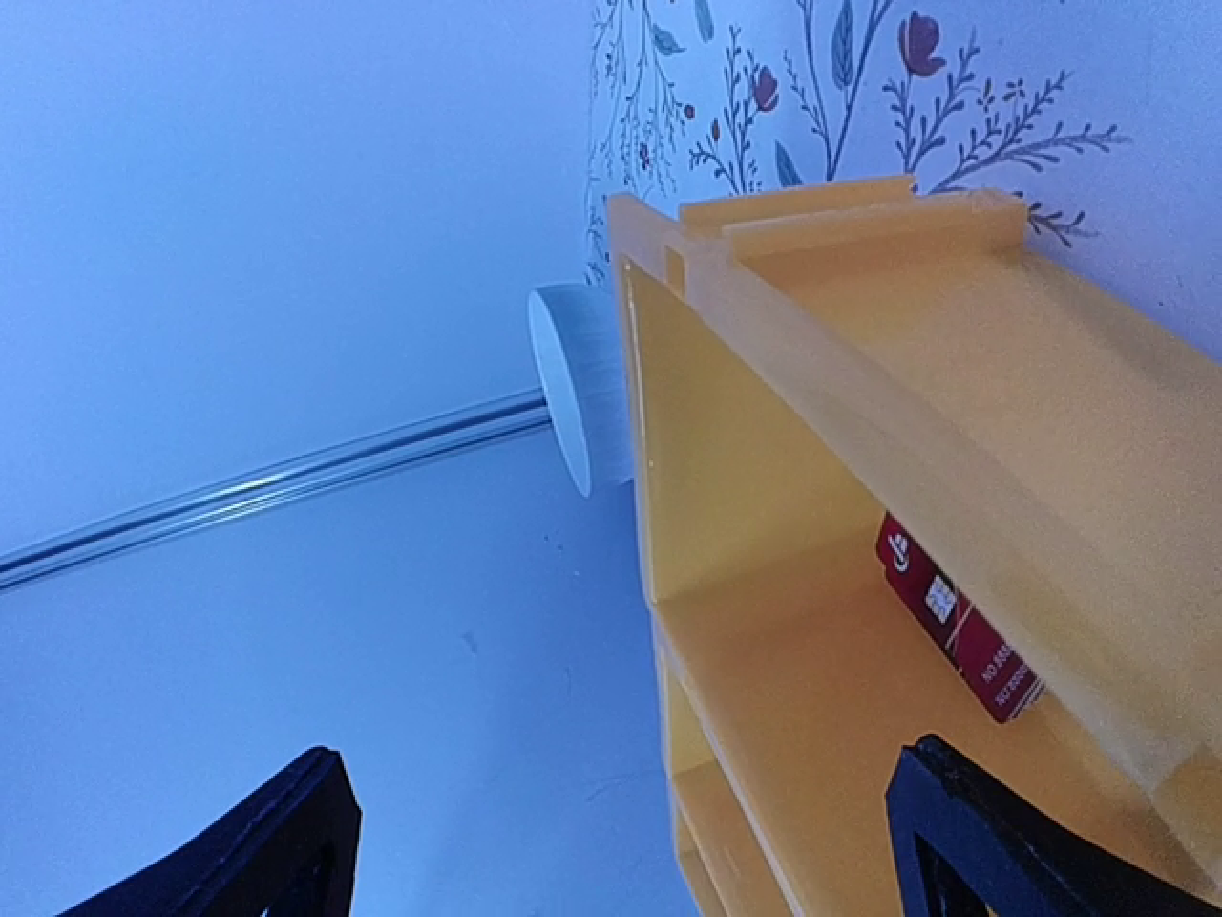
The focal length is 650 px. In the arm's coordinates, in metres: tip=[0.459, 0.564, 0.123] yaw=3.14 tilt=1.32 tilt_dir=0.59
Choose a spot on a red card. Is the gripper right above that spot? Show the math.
Red card: pixel (982, 658)
Where the gripper would land: (1100, 566)
Offset right in the image: about 0.004 m
Offset up in the image: about -0.027 m
Image right, in the arm's axes = (cos(yaw), sin(yaw)) = (cos(3.14), sin(3.14)) = (-1.000, 0.002)
Image up, in the arm's axes = (-sin(yaw), cos(yaw)) = (-0.002, -1.000)
Move = offset right * image right + offset up * image up = 0.004 * (-1.000, 0.002) + (-0.027) * (-0.002, -1.000) = (-0.004, 0.027) m
New position = tip + move = (0.459, 0.564) + (-0.004, 0.027) = (0.455, 0.591) m
Distance to move = sqrt((-0.004)^2 + 0.027^2) = 0.027 m
Lined up (within 0.02 m)? 0.027 >= 0.02, so no
